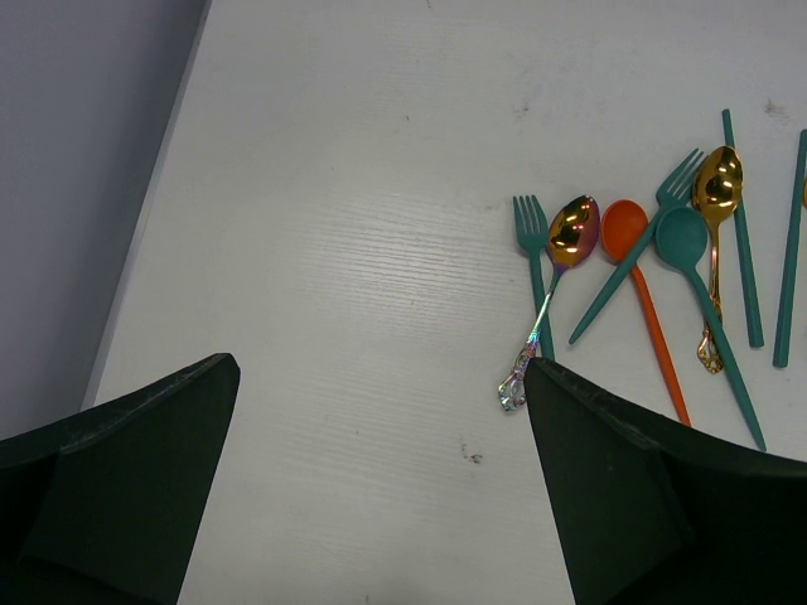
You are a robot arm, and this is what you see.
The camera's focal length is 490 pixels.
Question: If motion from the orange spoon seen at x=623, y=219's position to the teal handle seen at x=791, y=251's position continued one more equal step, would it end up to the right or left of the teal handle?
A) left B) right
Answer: B

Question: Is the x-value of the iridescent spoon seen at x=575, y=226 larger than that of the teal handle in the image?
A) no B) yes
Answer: A

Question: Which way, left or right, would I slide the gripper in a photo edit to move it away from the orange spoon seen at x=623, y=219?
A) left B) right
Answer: A

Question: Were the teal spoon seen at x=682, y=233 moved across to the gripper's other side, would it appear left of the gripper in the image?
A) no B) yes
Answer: B

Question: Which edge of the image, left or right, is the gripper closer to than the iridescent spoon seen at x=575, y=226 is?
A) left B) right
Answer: A

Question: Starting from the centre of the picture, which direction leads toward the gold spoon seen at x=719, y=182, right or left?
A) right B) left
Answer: A

